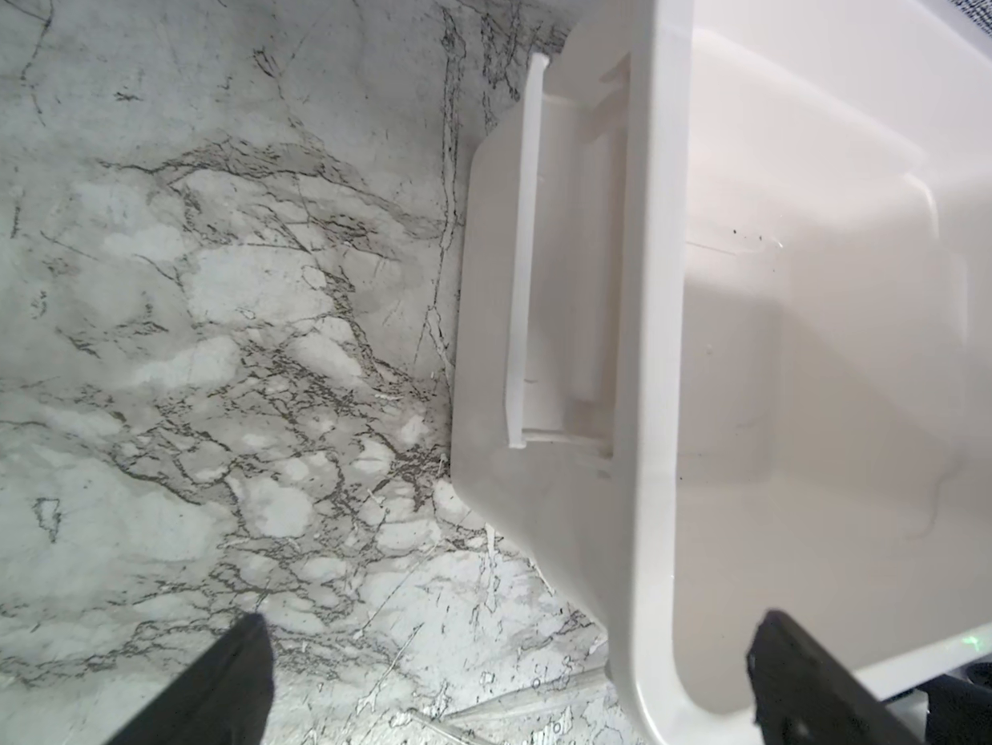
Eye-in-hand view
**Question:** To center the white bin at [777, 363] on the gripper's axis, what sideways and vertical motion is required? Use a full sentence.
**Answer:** In the gripper frame, pointing the fingers straight at the white bin at [777, 363] calls for a shift of 209 millimetres right and 113 millimetres down.

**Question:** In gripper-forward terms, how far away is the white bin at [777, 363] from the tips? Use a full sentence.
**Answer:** The fingertips would come level with the white bin at [777, 363] after a forward move of 296 millimetres.

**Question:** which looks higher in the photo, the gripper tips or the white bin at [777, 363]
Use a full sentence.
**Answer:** In the photo, the white bin at [777, 363] appears higher than the gripper tips.

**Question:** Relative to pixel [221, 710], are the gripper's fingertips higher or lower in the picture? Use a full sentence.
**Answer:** The gripper's fingertips are higher in the picture.

